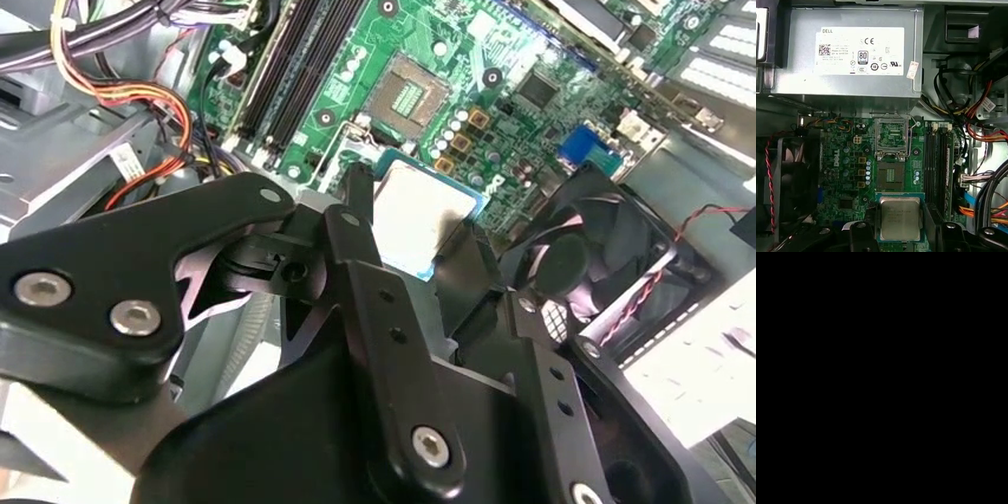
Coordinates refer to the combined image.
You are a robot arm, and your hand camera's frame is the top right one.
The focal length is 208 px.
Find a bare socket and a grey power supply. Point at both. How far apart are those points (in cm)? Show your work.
Bare socket: pixel (891, 176), depth ≈ 31.6 cm
Grey power supply: pixel (847, 52), depth ≈ 18.1 cm
Gap in the image plane ≈ 14.4 cm
Depth gap = 31.6 − 18.1 = 13.5 cm
Straight-line distance = √(gap in the image plane² + depth gap²) = √(14.4² + 13.5²) = 19.7 cm
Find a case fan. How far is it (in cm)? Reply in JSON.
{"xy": [780, 179], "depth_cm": 17.7}
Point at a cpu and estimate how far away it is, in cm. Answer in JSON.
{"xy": [901, 218], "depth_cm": 15.3}
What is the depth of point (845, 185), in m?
0.318
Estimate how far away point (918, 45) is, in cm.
18.0
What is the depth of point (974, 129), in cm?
31.1
